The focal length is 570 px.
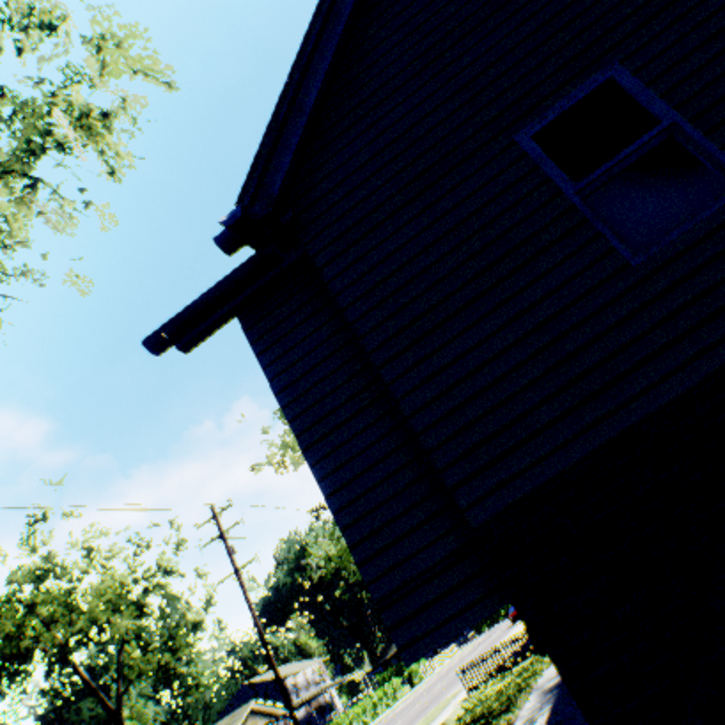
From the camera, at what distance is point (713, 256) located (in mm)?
3906

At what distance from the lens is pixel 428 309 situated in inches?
186

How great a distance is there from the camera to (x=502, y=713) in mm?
18710

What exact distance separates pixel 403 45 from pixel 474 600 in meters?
5.18

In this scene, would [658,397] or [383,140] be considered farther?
[383,140]

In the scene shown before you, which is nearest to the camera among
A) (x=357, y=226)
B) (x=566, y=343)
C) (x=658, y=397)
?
(x=658, y=397)

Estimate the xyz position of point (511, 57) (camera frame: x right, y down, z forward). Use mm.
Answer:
(1368, -2784, 5014)

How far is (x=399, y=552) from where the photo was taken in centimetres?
485

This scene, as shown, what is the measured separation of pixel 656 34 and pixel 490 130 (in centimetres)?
153

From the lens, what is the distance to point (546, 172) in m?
4.58

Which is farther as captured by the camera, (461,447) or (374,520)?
(374,520)

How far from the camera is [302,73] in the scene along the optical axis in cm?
534

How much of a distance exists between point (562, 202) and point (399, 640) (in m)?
3.79

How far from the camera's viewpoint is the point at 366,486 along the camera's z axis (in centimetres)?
512

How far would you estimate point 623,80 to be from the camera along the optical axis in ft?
14.8

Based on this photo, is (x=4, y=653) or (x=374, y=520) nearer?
(x=374, y=520)

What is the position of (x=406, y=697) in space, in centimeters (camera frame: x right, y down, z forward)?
(419, 3026, 5218)

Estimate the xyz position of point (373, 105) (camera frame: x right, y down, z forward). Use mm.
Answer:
(119, -2537, 5513)

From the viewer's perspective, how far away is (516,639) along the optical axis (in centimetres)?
2816

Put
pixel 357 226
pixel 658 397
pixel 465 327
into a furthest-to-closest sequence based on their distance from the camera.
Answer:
pixel 357 226, pixel 465 327, pixel 658 397

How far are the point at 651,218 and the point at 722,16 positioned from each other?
417 inches

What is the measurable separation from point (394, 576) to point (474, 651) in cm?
6160

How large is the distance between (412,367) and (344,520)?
1.55 meters
